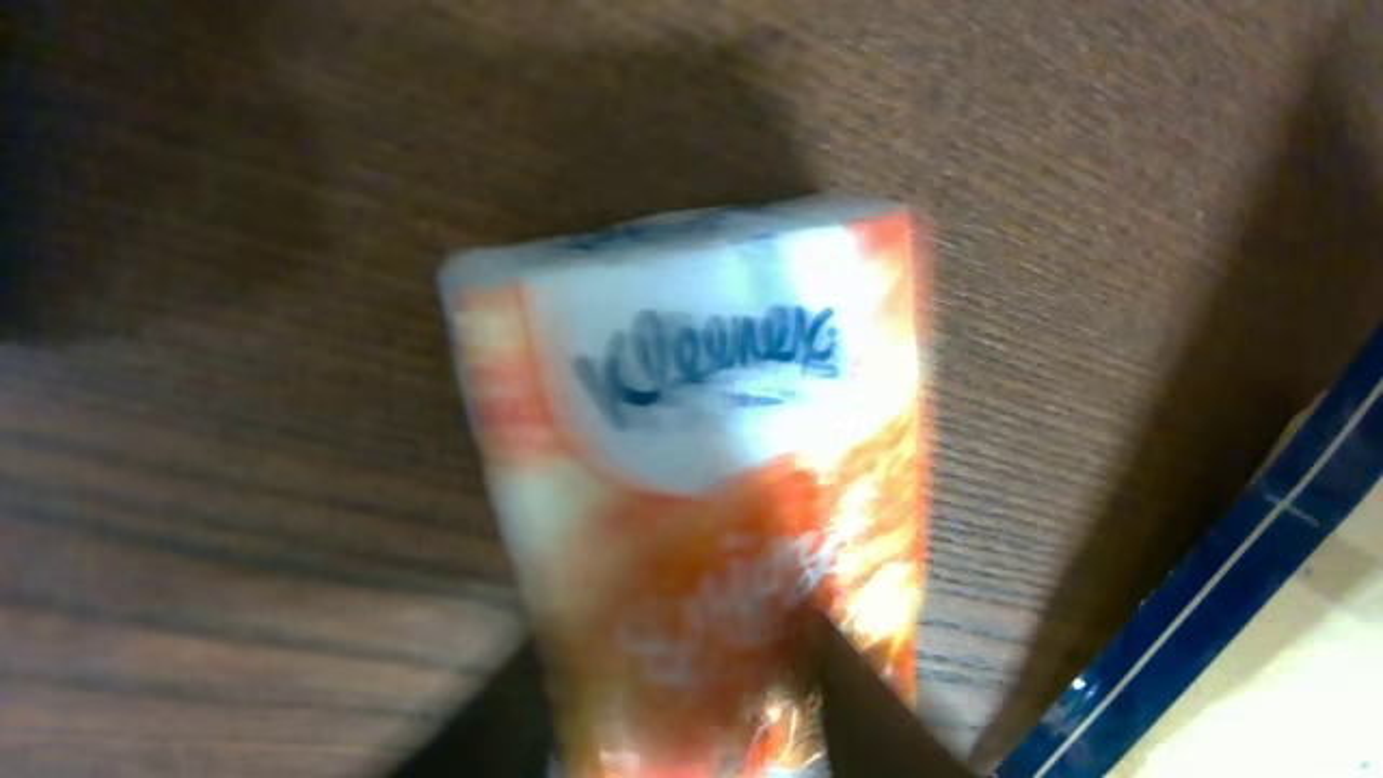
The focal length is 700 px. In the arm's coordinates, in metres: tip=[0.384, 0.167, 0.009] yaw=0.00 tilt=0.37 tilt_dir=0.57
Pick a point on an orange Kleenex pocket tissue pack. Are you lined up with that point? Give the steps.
Orange Kleenex pocket tissue pack: pixel (705, 498)
Going straight down, the gripper lands at: (683, 643)
Error right in the picture ≈ -0.002 m
Error up in the picture ≈ 0.027 m
Picture right, in the arm's axes = (cos(yaw), sin(yaw)) = (cos(0.00), sin(0.00)) = (1.000, 0.000)
Picture up, in the arm's axes = (-sin(yaw), cos(yaw)) = (0.000, 1.000)
Move = error right * picture right + error up * picture up = -0.002 * (1.000, 0.000) + 0.027 * (0.000, 1.000) = (-0.002, 0.027) m
Goal = tip + move = (0.384, 0.167) + (-0.002, 0.027) = (0.382, 0.194) m
Distance to move = sqrt((-0.002)^2 + 0.027^2) = 0.027 m
Lined up (within 0.02 m)? 0.027 >= 0.02, so no
